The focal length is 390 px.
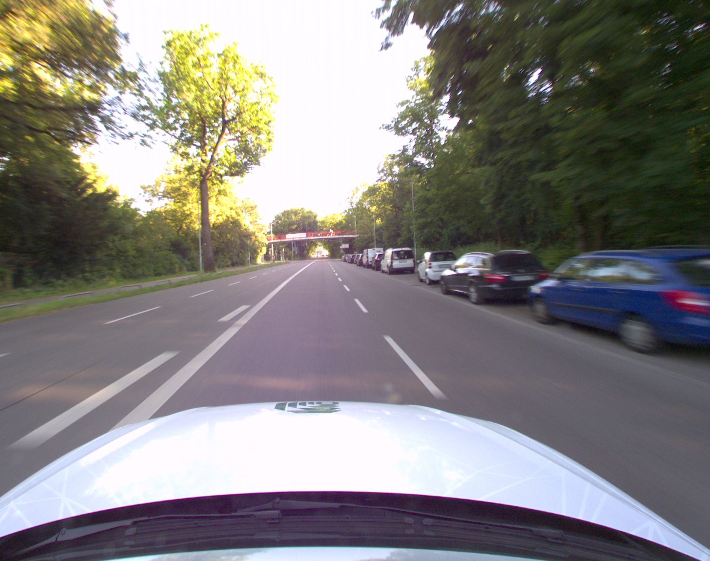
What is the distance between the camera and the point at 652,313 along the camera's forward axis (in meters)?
6.26

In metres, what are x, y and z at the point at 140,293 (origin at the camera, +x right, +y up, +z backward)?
(-9.67, -0.59, -16.47)

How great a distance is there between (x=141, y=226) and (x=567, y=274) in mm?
27531

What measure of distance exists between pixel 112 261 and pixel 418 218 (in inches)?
971

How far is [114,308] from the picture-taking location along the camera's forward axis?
1126 cm

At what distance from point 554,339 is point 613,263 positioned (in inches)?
60.7

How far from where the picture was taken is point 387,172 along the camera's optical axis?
50.9 metres

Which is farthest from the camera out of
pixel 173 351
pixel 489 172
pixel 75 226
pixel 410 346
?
pixel 75 226

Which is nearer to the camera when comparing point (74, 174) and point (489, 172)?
point (489, 172)

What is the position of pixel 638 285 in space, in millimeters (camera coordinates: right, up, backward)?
(4115, -45, -6493)

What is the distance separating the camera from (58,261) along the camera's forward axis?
18.4 m

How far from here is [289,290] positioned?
53.9 feet

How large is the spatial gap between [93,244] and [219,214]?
1086 inches

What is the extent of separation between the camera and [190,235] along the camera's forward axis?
133 feet

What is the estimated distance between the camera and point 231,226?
47.3 meters

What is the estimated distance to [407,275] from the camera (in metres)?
25.4

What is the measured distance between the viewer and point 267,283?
67.2 ft

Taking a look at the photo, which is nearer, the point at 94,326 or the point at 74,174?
the point at 94,326

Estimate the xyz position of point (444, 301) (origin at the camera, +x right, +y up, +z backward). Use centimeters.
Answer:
(258, -61, -1248)

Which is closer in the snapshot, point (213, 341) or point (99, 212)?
point (213, 341)

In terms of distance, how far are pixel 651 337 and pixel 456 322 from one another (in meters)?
3.32

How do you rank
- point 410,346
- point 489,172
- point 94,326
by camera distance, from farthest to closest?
1. point 489,172
2. point 94,326
3. point 410,346

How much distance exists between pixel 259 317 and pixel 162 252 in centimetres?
2726
